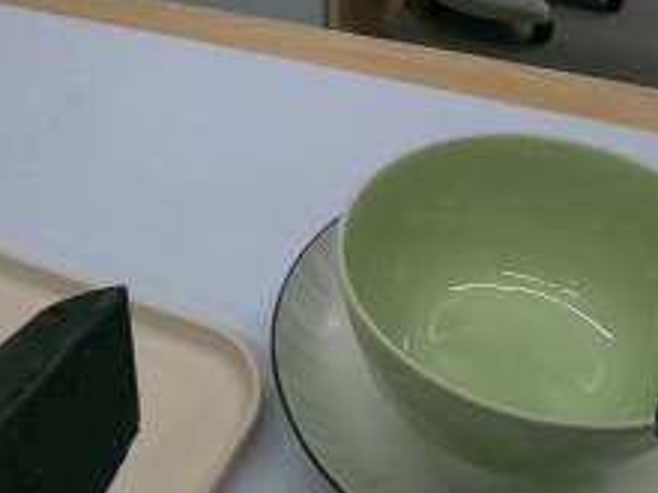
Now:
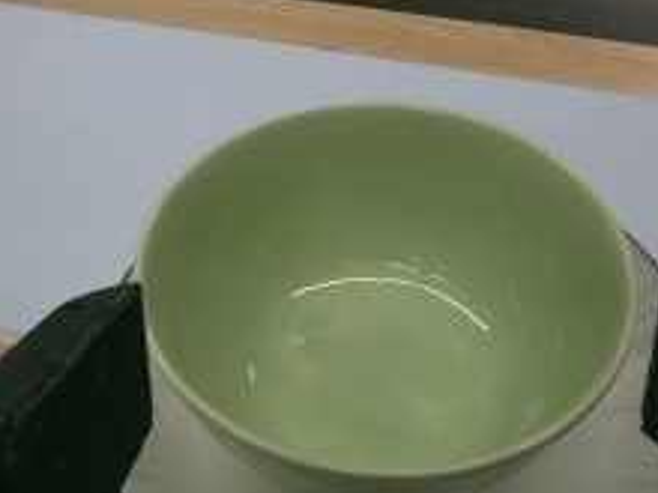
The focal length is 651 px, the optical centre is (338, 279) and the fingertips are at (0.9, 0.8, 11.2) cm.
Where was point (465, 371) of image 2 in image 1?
[590, 372]
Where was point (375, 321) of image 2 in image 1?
[508, 323]
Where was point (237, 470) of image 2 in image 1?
[391, 430]
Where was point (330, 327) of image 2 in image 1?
[467, 324]
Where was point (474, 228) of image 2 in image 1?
[607, 249]
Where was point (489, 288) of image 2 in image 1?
[615, 304]
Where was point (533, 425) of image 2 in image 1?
[632, 413]
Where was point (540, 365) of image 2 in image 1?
[653, 371]
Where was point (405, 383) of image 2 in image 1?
[535, 378]
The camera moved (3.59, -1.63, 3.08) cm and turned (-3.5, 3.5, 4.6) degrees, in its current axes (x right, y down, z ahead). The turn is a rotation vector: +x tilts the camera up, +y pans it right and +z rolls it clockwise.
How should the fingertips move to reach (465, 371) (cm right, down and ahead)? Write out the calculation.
Same point in image 1: (590, 372)
Lens distortion: small
With the camera's turn undone = (590, 372) rotated by (3.5, -3.5, -4.6) degrees = (549, 312)
Disparity in x = 549 − 465 = 84 px
Pixels from centre = 549 − 338 = 211 px
Depth = (focal length × move right − pixels from centre × move ahead) / disparity = (651 × 3.59 − 211 × 3.08) / 84 = (2337.09 − 649.88) / 84 = 1687.21 / 84 = 20.1 cm
Right of the camera = (x − centre x) × depth / focal length = (465 − 338) × 20.1 / 651 = 3.9 cm
Down from the camera = (y − centre y) × depth / focal length = (371 − 279) × 20.1 / 651 = 2.8 cm
Offset = (right, down, depth) − fingertips = (3.9, 2.8, 20.1) − (0.9, 0.8, 11.2) = (3.0, 2.0, 8.9) cm
Is that point where the fingertips would close? no
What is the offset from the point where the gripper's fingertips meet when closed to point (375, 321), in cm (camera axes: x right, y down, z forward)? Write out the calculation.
Same point in image 1: (508, 323)
Lens distortion: small
With the camera's turn undone = (508, 323) rotated by (3.5, -3.5, -4.6) degrees = (467, 271)
Disparity in x = 467 − 375 = 92 px
Pixels from centre = 467 − 338 = 129 px
Depth = (focal length × move right − pixels from centre × move ahead) / disparity = (651 × 3.59 − 129 × 3.08) / 92 = (2337.09 − 397.32) / 92 = 1939.77 / 92 = 21.1 cm
Right of the camera = (x − centre x) × depth / focal length = (375 − 338) × 21.1 / 651 = 1.2 cm
Down from the camera = (y − centre y) × depth / focal length = (321 − 279) × 21.1 / 651 = 1.4 cm
Offset = (right, down, depth) − fingertips = (1.2, 1.4, 21.1) − (0.9, 0.8, 11.2) = (0.3, 0.6, 9.9) cm
Is that point where the fingertips would close? no
